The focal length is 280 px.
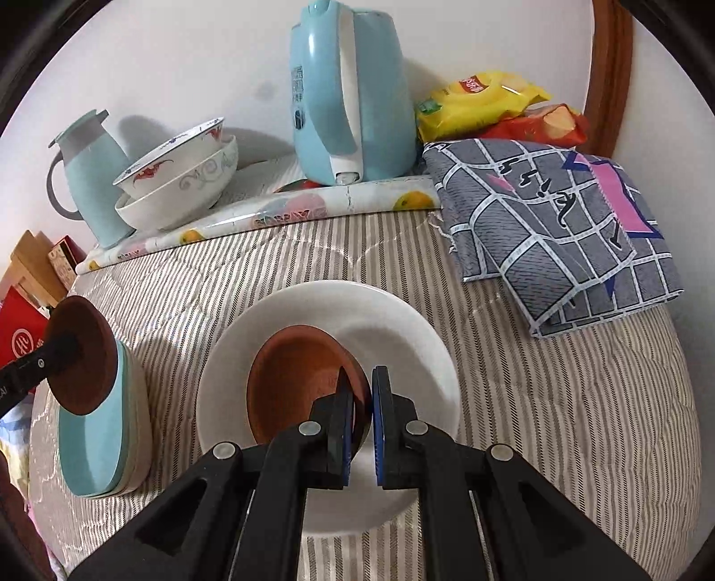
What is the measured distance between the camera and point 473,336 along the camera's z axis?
182 mm

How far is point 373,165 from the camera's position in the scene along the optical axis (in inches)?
10.09

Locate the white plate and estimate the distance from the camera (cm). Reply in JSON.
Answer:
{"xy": [402, 331], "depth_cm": 13.1}

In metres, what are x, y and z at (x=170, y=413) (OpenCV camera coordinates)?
(-0.153, 0.087, 0.166)

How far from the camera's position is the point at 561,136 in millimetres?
186

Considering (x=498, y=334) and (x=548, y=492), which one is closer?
(x=548, y=492)

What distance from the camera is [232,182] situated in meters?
0.352

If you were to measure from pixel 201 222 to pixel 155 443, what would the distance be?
0.232m

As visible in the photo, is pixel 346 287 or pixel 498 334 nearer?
pixel 346 287

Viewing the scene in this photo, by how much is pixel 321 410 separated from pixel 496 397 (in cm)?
12.4

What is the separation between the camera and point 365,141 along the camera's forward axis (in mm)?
234

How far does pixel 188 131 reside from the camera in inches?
12.22

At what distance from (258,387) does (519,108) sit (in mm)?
366

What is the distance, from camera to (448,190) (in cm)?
19.6

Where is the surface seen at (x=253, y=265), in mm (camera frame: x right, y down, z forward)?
(-104, -37, 243)

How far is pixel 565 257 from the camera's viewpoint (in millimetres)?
140

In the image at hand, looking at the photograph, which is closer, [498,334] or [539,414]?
[539,414]

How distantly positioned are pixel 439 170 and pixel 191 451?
0.950ft
